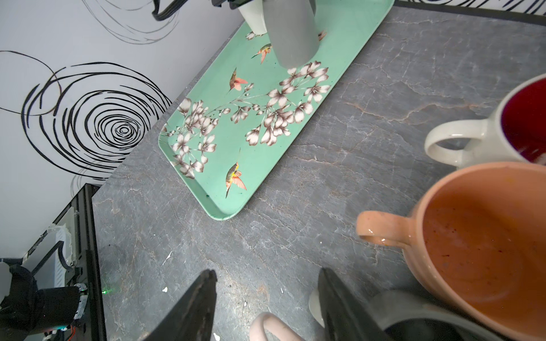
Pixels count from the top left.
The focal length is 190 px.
Q: Q: lateral offset of the mint-green tray at pixel (217, 136) from the end effector's fingertips.
[A] right by 9.3 centimeters
[B] left by 9.3 centimeters
A: [B]
Q: Q: lateral offset of the handle at pixel (384, 229) from the end effector's fingertips.
[A] left by 8.6 centimeters
[B] right by 8.6 centimeters
A: [B]
Q: Q: lateral offset of the white mug at pixel (488, 147) from the end effector's fingertips.
[A] left by 16.3 centimeters
[B] right by 16.3 centimeters
A: [B]
Q: on the wrist cam picture how far up or down is the white mug at pixel (488, 147) from where the fingers aim
[A] down by 3.8 centimeters
[B] up by 3.8 centimeters
A: [B]
Q: How deep is the handle at pixel (384, 229) relative to the fingertips, in the gripper's pointing direction?
[A] 8.3 centimeters
[B] 4.2 centimeters
A: [B]
